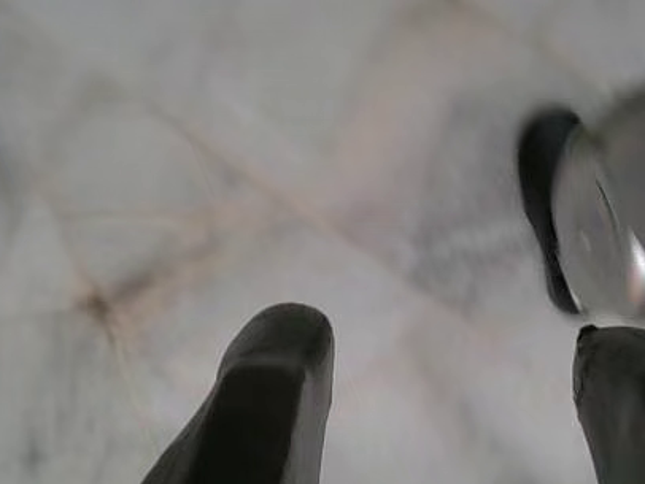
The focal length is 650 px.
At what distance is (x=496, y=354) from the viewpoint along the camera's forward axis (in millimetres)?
630

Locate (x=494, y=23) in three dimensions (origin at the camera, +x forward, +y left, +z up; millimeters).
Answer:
(582, -156, 199)

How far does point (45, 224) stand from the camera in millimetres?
735

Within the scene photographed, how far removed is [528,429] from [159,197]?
0.447 metres

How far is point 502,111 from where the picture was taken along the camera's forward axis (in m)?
0.592

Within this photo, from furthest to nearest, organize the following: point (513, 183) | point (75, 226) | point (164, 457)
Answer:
point (75, 226) → point (513, 183) → point (164, 457)

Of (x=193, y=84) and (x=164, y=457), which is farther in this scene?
(x=193, y=84)

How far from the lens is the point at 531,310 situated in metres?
0.614

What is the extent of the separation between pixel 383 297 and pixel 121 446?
0.361 m

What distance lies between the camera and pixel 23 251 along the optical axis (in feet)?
2.462

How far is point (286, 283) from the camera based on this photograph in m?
0.671

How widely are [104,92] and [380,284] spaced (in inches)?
13.41

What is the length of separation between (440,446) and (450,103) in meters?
0.350

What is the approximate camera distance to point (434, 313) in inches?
25.14

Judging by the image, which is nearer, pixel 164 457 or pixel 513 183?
pixel 164 457

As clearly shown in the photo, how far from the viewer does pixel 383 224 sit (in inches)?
25.07

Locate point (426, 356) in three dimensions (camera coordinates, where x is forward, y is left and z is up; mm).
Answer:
(648, -106, -117)

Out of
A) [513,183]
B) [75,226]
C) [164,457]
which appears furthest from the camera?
[75,226]

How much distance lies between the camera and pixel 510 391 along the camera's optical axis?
632 millimetres

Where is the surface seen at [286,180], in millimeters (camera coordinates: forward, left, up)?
(653, 34, 61)

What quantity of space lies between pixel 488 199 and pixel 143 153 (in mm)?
350

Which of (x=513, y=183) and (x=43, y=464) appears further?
(x=43, y=464)

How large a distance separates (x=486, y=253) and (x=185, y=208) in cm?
30.9
